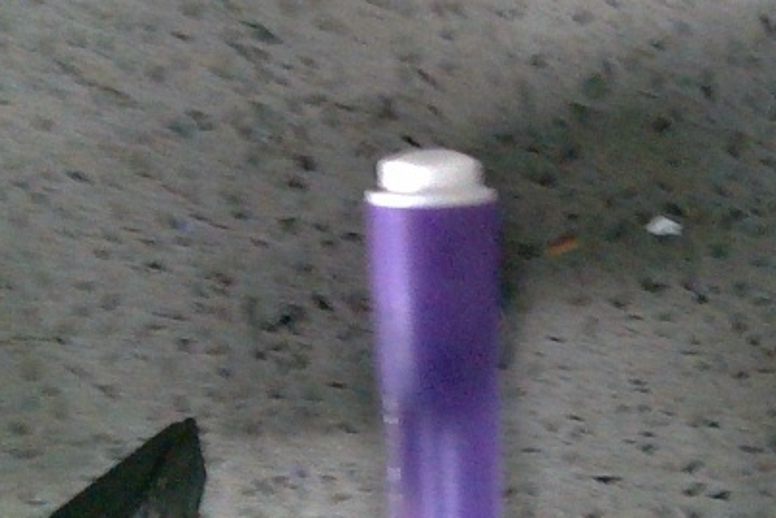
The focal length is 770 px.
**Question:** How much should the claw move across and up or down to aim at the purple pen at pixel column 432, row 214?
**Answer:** left 0.9cm, up 3.3cm

